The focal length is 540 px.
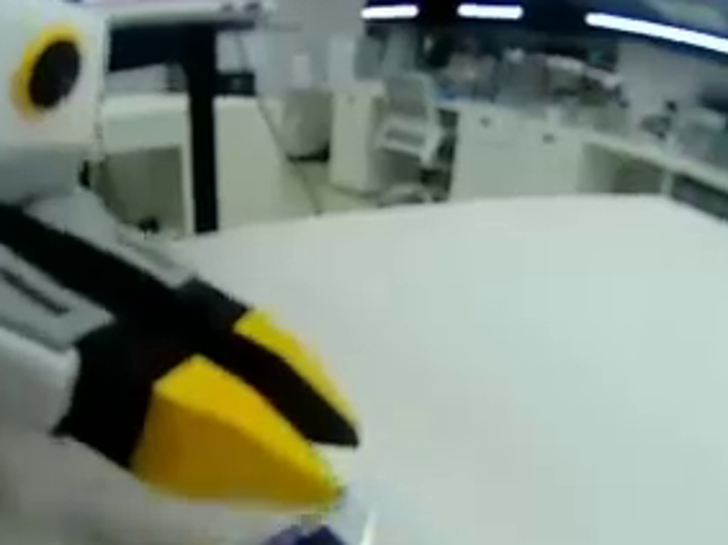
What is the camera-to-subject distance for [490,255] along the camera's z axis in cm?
41.2

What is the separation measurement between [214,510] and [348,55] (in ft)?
13.368

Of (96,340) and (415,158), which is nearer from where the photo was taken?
(96,340)

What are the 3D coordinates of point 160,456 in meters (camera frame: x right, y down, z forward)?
(-0.046, 0.041, 0.111)

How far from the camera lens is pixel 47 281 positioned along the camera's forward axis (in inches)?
4.86

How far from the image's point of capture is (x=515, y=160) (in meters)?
2.661

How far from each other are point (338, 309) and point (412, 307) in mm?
43

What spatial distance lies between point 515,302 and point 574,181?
2.326 metres

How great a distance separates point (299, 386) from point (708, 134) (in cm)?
475.9

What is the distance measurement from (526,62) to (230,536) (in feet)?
16.016

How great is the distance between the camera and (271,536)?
143 millimetres

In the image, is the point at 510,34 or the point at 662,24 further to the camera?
the point at 510,34

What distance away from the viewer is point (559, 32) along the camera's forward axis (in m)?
4.252

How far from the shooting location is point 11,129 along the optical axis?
123mm

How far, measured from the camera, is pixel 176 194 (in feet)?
6.039

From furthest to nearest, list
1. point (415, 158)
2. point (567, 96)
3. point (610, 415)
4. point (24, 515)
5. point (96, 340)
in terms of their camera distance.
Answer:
point (567, 96) → point (415, 158) → point (610, 415) → point (24, 515) → point (96, 340)

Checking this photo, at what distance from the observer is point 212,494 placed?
11.4cm

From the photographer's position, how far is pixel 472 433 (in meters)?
0.200

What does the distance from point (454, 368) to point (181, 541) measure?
147 mm

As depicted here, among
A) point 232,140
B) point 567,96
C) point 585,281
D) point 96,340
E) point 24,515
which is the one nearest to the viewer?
point 96,340

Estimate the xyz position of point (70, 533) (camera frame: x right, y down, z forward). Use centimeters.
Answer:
(-8.9, 7.6, 13.1)

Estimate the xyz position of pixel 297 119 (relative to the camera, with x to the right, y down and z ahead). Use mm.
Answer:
(-524, -1295, 4365)

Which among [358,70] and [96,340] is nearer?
[96,340]
